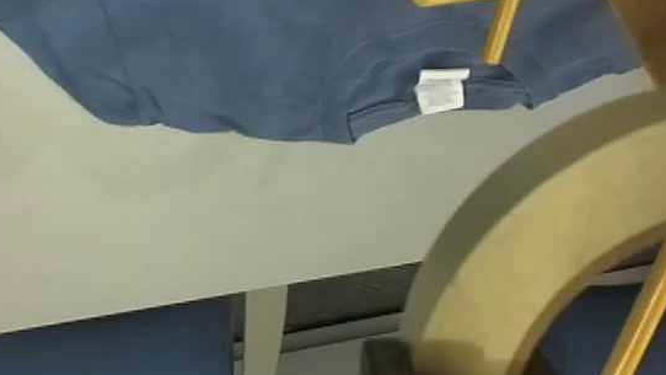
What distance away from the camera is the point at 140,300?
0.785 meters

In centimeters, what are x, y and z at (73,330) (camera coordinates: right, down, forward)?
(-29.9, 16.4, 101.3)

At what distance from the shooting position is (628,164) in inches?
5.72

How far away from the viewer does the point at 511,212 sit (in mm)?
148

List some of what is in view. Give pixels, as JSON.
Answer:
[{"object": "peg", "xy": [651, 312]}]

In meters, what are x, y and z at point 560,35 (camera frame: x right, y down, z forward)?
(0.151, -0.100, 0.626)

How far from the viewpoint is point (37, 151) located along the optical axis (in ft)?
2.129

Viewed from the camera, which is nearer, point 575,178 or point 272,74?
point 575,178

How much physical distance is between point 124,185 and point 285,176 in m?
0.123

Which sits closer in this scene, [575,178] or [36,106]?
[575,178]

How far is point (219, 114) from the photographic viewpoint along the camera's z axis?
0.639m

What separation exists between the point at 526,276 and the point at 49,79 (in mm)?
514

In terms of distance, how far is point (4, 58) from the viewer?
590 mm

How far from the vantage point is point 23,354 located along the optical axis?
3.273 ft

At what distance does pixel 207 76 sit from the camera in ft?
2.018

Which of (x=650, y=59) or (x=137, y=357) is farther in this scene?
(x=137, y=357)

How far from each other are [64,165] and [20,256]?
113 millimetres

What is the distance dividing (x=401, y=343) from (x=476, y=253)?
0.024 meters
